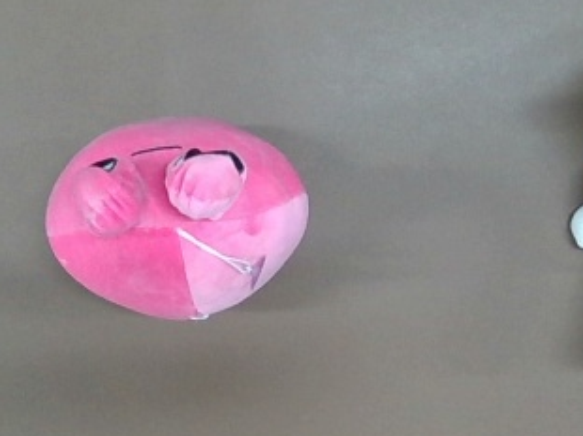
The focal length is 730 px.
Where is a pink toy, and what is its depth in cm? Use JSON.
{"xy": [175, 213], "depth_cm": 46.7}
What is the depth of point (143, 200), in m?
0.455
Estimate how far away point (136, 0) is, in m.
0.591
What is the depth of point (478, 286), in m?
0.621
